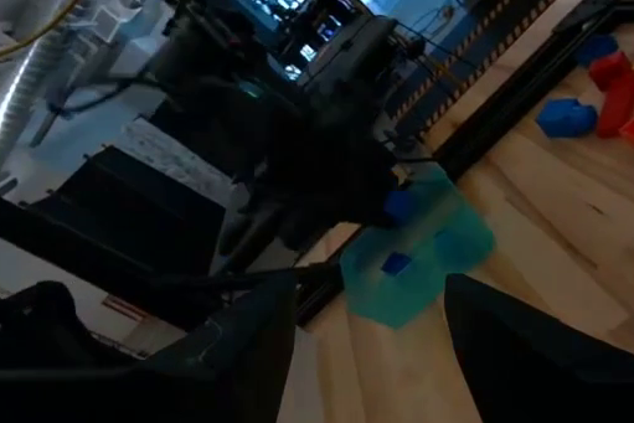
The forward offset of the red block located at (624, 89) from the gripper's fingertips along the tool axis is 338 mm.
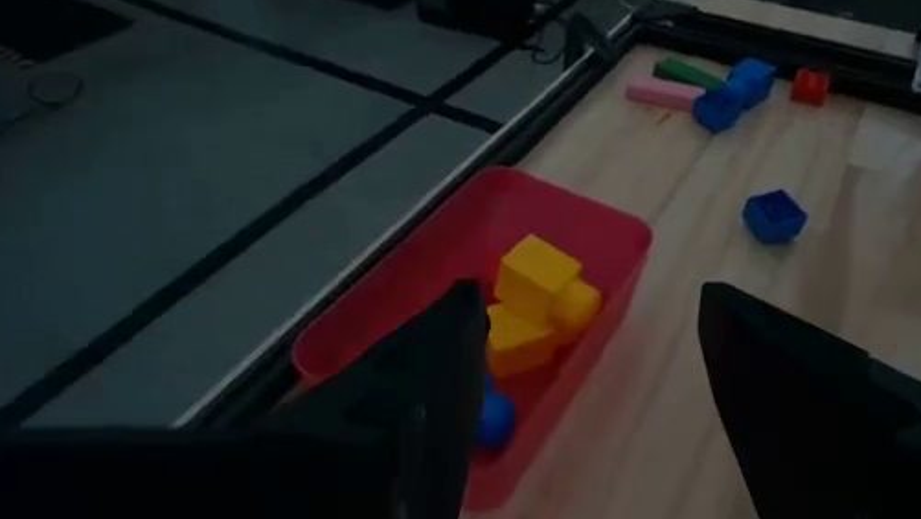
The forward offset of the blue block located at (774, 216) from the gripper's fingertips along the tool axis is 313 mm.
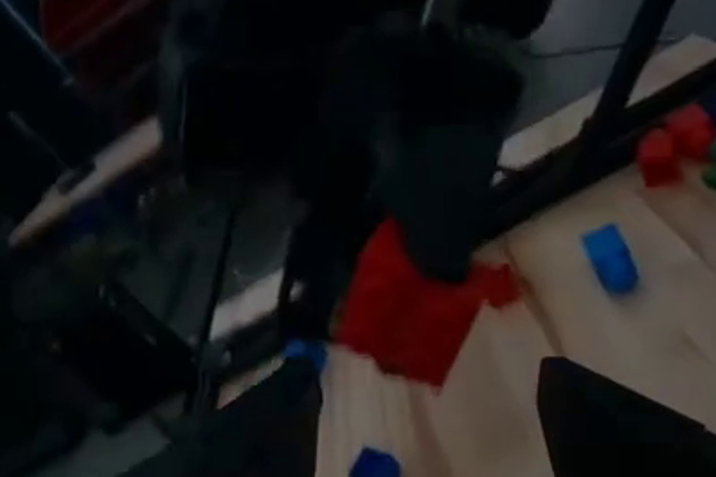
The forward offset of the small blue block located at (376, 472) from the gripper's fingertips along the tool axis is 296 mm.
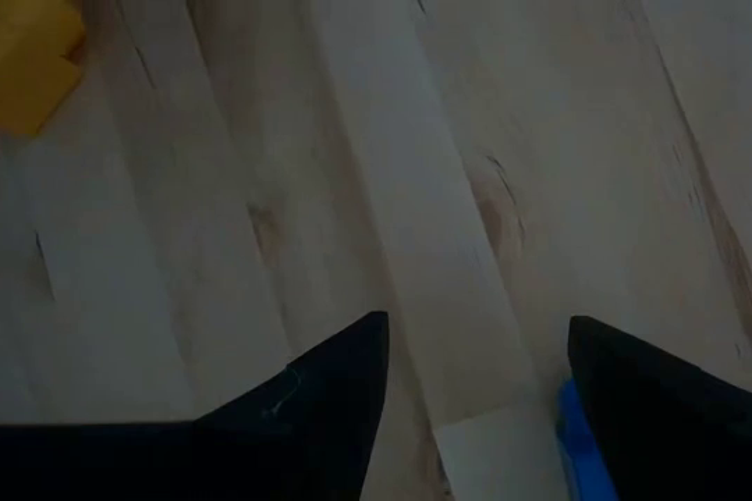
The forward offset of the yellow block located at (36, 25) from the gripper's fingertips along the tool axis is 103 mm.
